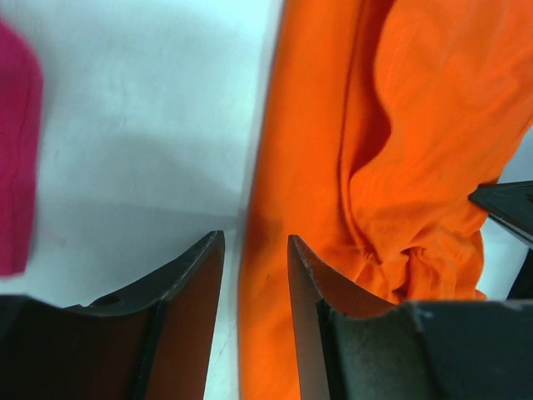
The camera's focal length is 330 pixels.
Estimate how far the orange cloth at 400,106 sits to the left or right of the gripper tips.
Answer:
7.9 cm right
How far does the hand have to reach forward to get level with the orange cloth at 400,106?
Answer:
7.4 cm
